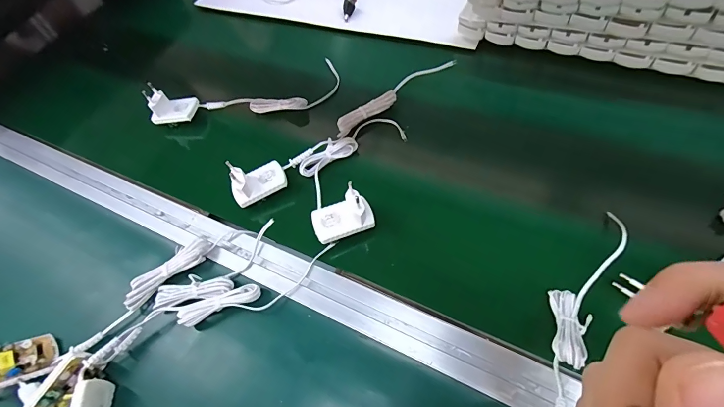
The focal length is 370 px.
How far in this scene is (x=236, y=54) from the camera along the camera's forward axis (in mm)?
1058

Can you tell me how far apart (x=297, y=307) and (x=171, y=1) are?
817 mm

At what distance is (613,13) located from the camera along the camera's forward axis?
0.402 m

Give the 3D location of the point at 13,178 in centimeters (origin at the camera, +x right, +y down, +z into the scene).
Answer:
(-51.7, -3.7, 54.5)

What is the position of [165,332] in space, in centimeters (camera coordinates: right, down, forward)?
(-20.1, 13.2, 37.5)

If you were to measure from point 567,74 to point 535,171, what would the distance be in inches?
6.92

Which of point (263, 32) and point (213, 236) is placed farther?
point (263, 32)

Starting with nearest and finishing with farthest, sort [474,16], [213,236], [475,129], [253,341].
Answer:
[253,341] → [213,236] → [474,16] → [475,129]

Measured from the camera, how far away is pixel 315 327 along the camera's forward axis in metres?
0.337

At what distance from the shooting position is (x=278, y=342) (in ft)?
1.113

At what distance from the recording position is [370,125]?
0.468 m

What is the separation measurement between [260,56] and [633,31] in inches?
38.03

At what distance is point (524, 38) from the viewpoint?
48.0 cm

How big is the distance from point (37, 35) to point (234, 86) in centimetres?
64.9

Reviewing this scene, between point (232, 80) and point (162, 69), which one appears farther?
point (232, 80)

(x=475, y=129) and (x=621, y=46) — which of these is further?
(x=475, y=129)

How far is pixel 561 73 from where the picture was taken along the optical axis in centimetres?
50.2

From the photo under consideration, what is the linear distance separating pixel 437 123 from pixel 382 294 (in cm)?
35.8

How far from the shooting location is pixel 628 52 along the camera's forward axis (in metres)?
0.434

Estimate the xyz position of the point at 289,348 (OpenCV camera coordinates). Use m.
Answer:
(-0.066, 0.134, 0.335)

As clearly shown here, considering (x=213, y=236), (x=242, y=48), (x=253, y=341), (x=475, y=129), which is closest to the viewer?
(x=253, y=341)

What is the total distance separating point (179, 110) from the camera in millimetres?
509

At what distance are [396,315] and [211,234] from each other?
22.6 cm
